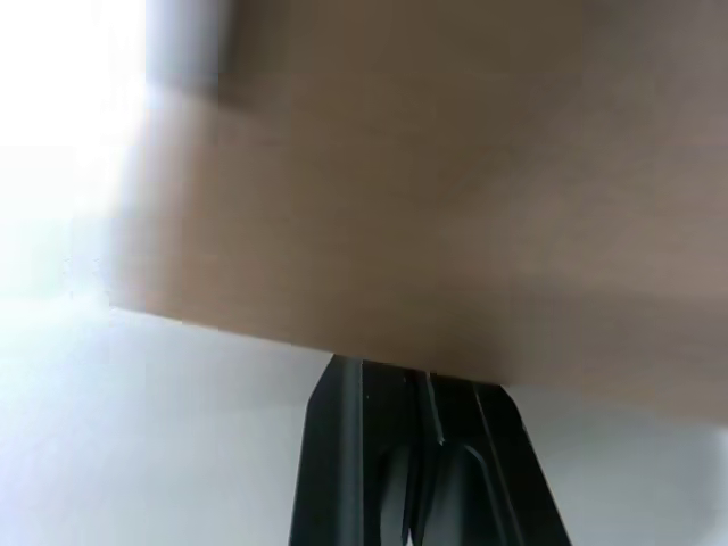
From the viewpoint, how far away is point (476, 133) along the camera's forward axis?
80mm

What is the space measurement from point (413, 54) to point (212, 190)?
42mm

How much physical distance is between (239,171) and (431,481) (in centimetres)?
5.9

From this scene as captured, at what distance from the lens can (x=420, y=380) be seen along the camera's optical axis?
0.230 ft

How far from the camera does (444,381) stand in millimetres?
69

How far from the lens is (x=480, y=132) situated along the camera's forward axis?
0.080 meters

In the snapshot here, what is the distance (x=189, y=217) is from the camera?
0.263ft

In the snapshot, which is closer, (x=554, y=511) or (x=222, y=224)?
(x=554, y=511)

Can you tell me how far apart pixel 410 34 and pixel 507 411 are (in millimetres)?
63

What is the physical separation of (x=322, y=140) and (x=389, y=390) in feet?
0.146

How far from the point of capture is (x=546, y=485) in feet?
0.190

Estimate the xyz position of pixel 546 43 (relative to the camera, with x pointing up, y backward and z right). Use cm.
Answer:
(3.8, -7.3, 3.0)

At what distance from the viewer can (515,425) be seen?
6.4 cm

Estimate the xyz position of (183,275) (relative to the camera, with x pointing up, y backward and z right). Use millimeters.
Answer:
(0, -83, -33)

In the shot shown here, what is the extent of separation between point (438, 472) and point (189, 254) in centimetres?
5.6

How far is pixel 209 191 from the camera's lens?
0.260ft

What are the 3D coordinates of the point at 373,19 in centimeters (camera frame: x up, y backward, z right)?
(4.3, -7.5, 0.2)

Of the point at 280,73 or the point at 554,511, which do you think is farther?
the point at 280,73

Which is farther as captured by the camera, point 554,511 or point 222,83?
point 222,83

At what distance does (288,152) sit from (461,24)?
0.036 meters

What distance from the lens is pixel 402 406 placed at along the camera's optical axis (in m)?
0.065
